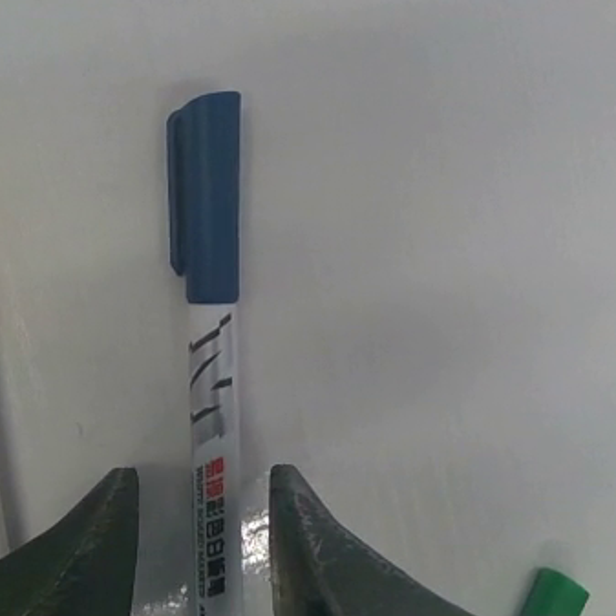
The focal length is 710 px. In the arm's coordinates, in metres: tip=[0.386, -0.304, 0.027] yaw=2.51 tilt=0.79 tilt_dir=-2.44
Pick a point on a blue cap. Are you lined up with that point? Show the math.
Blue cap: at (203, 134)
Spot straight below the gripper: (203, 480)
Gap right in the image ≈ -0.001 m
Gap up in the image ≈ 0.070 m
Image right, in the arm's axes = (cos(yaw), sin(yaw)) = (cos(2.51), sin(2.51)) = (-0.807, 0.590)
Image up, in the arm's axes = (-sin(yaw), cos(yaw)) = (-0.590, -0.807)
Move = gap right × image right + gap up × image up = -0.001 × (-0.807, 0.590) + 0.070 × (-0.590, -0.807) = (-0.040, -0.057) m
New position = tip + move = (0.386, -0.304) + (-0.040, -0.057) = (0.346, -0.361) m
Distance to move = √((-0.040)² + (-0.057)²) = 0.070 m
Lined up (within 0.02 m)? 0.070 ≥ 0.02, so no
